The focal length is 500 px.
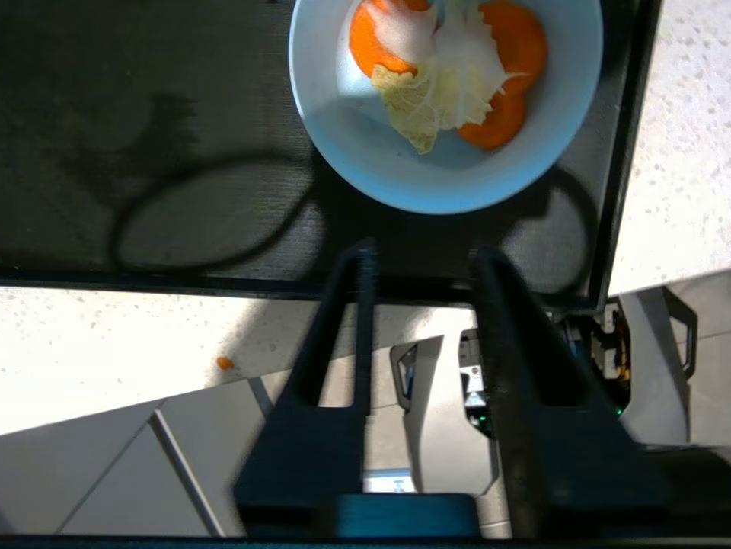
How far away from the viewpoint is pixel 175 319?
0.29 meters

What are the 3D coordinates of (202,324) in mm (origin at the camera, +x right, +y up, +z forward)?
(-95, -29, 290)

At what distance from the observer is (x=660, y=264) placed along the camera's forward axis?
256 millimetres

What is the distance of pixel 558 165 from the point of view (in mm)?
239

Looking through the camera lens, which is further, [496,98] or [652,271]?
[652,271]

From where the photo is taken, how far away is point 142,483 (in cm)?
74.9

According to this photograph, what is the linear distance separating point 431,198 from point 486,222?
0.05m

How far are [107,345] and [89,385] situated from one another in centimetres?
3.4

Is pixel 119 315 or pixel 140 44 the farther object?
pixel 119 315

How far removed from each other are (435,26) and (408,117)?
0.134 ft

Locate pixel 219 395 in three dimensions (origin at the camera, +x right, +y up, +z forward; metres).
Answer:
(-0.307, -0.255, 1.047)

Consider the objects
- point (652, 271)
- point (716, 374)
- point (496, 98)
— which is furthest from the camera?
point (716, 374)

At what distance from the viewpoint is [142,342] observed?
0.30m

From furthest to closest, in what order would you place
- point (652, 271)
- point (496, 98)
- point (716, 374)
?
1. point (716, 374)
2. point (652, 271)
3. point (496, 98)

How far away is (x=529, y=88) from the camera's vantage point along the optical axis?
8.60 inches

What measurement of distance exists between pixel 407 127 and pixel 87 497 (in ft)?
2.17

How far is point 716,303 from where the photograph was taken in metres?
1.13

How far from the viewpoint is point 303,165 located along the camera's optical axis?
25.2cm

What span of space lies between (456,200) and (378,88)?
66 mm

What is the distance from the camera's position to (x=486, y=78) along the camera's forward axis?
0.21m

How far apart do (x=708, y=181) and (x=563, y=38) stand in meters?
0.11

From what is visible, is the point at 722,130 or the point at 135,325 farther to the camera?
the point at 135,325

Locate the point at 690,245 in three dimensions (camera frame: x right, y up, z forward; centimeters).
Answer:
(17.1, 1.5, 25.1)
